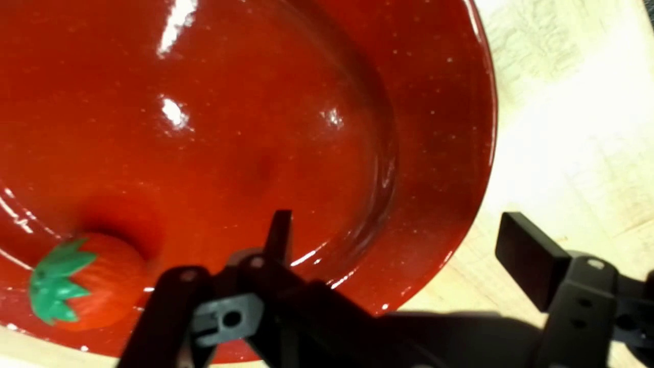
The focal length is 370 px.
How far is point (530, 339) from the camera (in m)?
0.09
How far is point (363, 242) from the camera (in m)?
0.19
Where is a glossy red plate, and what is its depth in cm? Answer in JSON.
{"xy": [203, 113], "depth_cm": 15.2}
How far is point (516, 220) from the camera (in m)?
0.14
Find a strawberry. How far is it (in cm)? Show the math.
Location: (87, 280)
Endpoints: (87, 233), (87, 329)
Size in the image = 329 - 233 = 96 px
Actual size ≈ 4.4 cm
Depth = focal length · actual size / size in the image = 370 · 4.4 / 96 = 17.0 cm
